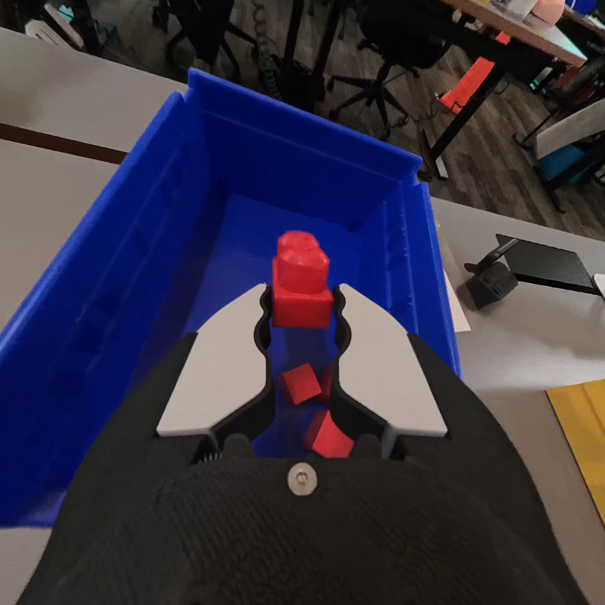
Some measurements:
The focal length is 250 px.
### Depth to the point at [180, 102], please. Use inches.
7.3 inches.

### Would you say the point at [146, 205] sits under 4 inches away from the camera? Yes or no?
No.

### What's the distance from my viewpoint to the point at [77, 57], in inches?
12.3 inches.

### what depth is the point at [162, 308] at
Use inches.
8.4 inches.

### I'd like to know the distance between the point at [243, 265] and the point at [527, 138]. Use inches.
143.6 inches.

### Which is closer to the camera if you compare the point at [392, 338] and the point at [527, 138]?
The point at [392, 338].

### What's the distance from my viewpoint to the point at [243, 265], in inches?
10.0 inches.

